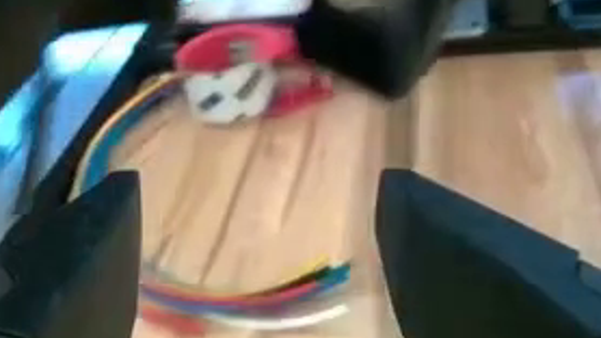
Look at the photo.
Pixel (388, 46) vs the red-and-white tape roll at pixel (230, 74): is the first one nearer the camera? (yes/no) yes
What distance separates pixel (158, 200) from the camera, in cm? 54.8 cm
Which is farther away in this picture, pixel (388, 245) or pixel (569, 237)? pixel (569, 237)
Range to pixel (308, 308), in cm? 44.1 cm
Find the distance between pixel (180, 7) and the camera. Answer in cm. 16.4 cm
